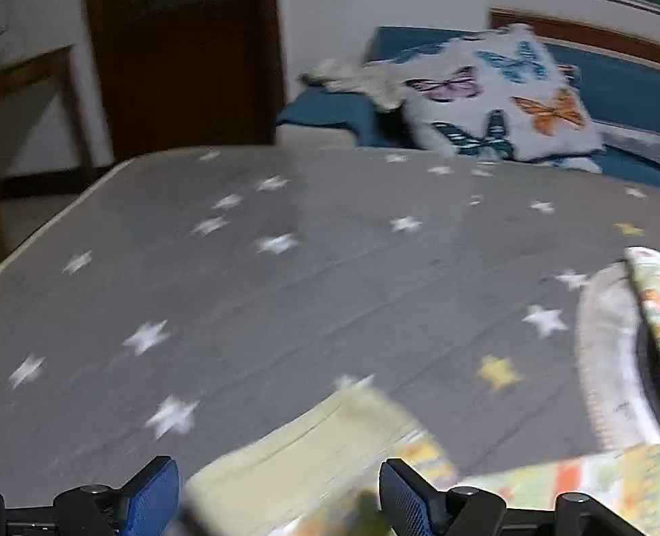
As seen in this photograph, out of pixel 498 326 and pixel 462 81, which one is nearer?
pixel 498 326

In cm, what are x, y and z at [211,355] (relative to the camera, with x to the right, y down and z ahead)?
(-6.3, 4.6, 26.0)

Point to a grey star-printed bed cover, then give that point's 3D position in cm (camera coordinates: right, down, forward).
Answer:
(249, 302), at (-4.8, 2.1, 30.0)

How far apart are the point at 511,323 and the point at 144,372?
0.682 ft

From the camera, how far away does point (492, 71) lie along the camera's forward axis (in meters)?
1.414

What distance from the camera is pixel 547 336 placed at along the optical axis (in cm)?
27.0

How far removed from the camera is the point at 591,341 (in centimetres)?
26.8

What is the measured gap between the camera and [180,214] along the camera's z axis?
41.6cm

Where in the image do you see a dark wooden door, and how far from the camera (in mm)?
[181,4], 1934 mm

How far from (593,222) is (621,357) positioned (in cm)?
18.0

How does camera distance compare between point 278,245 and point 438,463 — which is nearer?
point 438,463

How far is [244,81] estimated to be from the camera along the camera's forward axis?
204.7 cm

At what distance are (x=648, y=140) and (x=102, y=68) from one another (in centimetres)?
225.2

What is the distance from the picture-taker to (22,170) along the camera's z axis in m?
2.269

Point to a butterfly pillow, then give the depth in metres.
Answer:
(500, 102), 1.378 metres

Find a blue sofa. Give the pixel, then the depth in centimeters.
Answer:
(635, 92), 154.5 centimeters

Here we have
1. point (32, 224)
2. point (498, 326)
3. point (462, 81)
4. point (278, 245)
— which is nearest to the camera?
point (498, 326)

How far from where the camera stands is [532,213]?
0.410 metres

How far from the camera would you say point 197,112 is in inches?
84.55

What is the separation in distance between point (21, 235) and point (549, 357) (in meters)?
2.317

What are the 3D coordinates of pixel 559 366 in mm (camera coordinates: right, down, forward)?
(125, 49, 249)
